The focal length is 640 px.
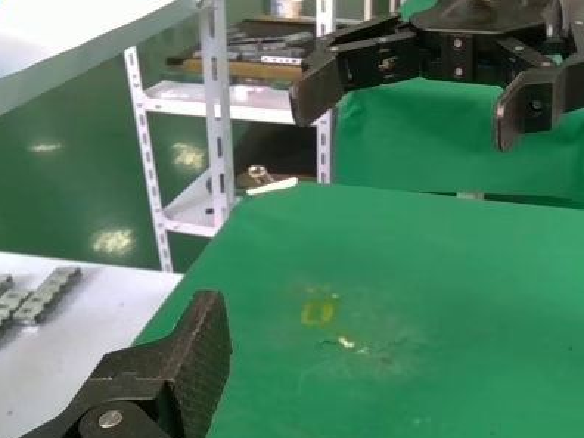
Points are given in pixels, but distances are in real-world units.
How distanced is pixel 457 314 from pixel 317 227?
22.2 centimetres

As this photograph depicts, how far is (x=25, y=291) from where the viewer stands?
0.859m

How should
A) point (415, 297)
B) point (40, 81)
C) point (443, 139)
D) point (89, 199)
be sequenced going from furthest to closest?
point (89, 199), point (443, 139), point (415, 297), point (40, 81)

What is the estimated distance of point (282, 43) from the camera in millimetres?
1724

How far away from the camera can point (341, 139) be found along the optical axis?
4.485 ft

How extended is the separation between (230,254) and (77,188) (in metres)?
2.133

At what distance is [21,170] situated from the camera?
2869mm

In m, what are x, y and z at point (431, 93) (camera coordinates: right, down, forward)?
(0.283, -0.252, 1.287)

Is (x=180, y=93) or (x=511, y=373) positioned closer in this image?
(x=511, y=373)

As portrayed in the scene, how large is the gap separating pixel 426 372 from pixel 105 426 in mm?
493

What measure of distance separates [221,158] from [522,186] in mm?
777

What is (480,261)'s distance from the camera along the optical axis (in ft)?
2.350

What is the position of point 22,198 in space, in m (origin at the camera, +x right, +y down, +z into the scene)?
(-1.029, -0.073, 2.672)

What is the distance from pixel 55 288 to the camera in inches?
34.00

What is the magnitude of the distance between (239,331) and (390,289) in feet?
0.542

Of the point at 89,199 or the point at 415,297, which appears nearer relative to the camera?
the point at 415,297

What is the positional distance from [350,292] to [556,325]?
216mm

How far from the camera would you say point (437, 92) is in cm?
128.5

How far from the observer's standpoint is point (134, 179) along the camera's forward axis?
278.4 centimetres

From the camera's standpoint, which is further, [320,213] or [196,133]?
[196,133]

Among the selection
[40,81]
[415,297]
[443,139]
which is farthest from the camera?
[443,139]

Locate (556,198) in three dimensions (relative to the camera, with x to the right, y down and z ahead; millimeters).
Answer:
(569, -46, 1323)

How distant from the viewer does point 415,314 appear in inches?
25.13
